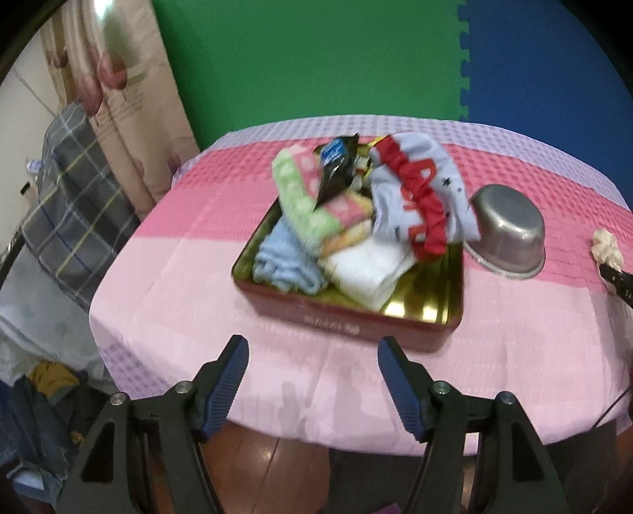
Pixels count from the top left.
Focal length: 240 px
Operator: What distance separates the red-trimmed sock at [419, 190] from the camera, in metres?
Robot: 0.175
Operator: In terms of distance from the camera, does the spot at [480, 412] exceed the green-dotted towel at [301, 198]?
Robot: no
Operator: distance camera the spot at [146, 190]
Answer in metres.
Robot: 0.519
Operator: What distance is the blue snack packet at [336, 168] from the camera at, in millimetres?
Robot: 185
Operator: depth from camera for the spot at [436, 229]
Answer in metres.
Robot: 0.159
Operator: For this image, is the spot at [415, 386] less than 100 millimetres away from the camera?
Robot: yes
